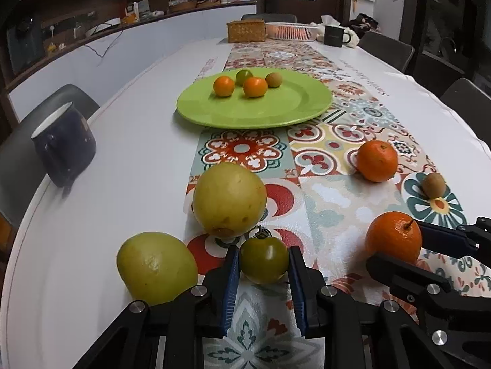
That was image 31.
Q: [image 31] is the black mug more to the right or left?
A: right
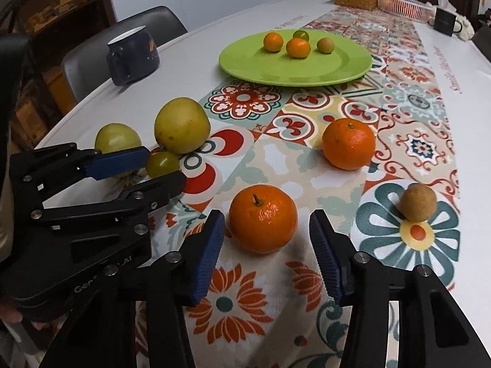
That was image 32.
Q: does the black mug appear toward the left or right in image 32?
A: left
